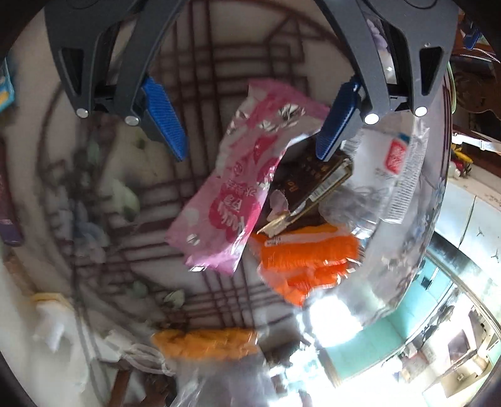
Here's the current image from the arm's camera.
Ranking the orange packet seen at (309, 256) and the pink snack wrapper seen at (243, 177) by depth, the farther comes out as the orange packet.
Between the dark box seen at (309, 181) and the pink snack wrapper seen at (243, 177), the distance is 0.048 m.
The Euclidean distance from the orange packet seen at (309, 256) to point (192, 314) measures 0.182 m.
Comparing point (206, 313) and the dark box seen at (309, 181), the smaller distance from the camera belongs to the dark box seen at (309, 181).
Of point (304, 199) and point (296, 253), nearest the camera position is point (304, 199).
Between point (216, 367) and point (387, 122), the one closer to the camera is point (387, 122).
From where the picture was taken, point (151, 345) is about 0.257 m away.
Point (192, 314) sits 0.229 m from the camera.
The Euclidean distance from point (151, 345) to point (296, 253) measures 0.326 m.
